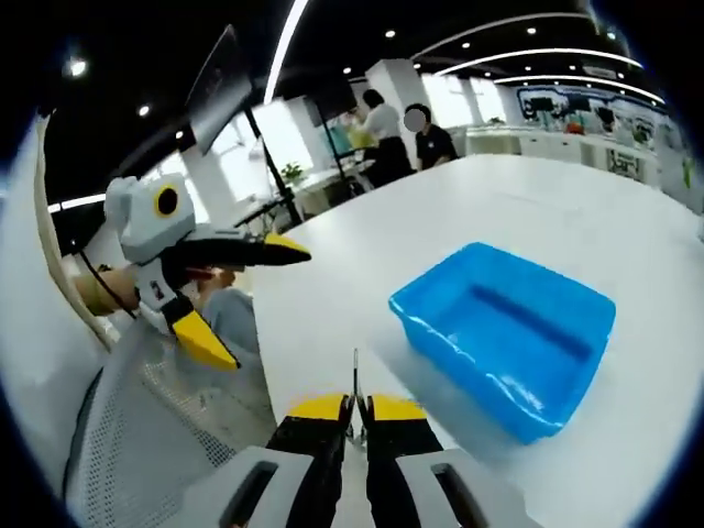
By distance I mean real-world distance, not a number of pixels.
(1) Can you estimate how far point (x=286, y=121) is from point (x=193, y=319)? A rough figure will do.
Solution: 444 cm.
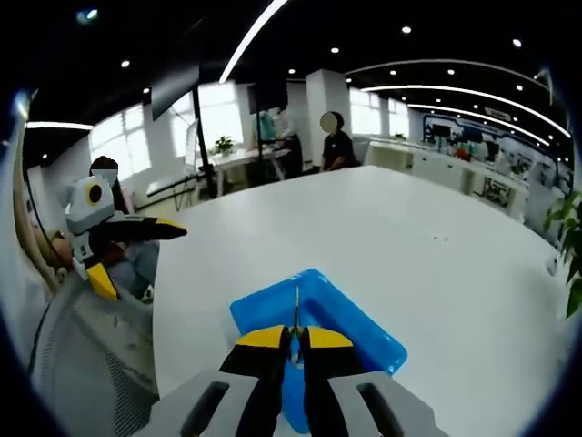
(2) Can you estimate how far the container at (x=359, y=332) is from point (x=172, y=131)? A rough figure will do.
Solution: 437 cm.
